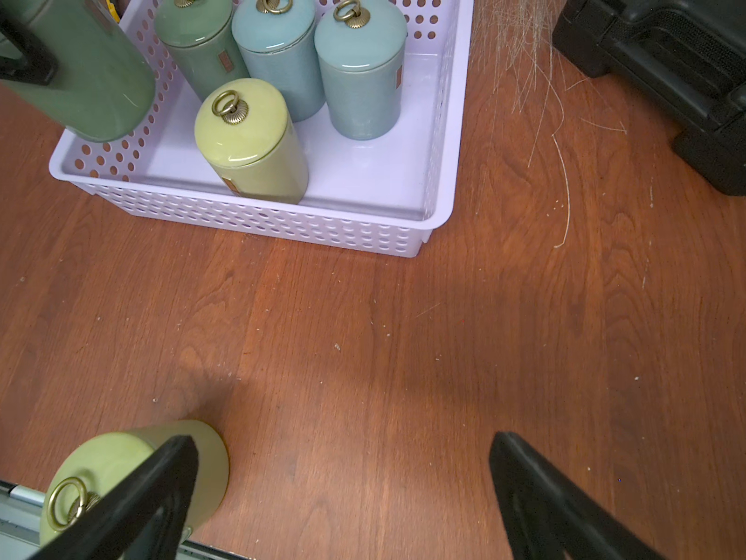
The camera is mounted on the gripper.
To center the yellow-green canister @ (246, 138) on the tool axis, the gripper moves 0.08 meters to the left and 0.07 meters up.
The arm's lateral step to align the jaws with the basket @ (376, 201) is 0.03 meters to the right.
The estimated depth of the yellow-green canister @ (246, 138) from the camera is 0.24 meters.
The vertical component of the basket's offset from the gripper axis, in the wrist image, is 0.01 meters up.
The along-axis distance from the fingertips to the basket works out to 0.25 meters.
